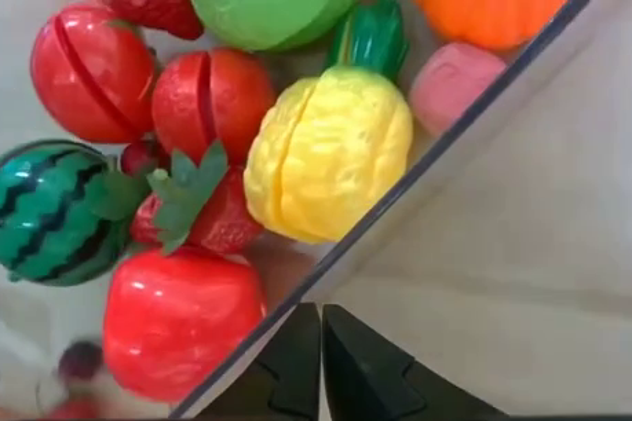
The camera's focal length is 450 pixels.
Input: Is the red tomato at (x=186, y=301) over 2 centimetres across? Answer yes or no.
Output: yes
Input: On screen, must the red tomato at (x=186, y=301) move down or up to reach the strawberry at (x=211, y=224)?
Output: up
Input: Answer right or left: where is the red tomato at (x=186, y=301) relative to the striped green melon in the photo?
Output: right
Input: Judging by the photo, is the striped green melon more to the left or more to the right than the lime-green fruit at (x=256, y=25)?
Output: left
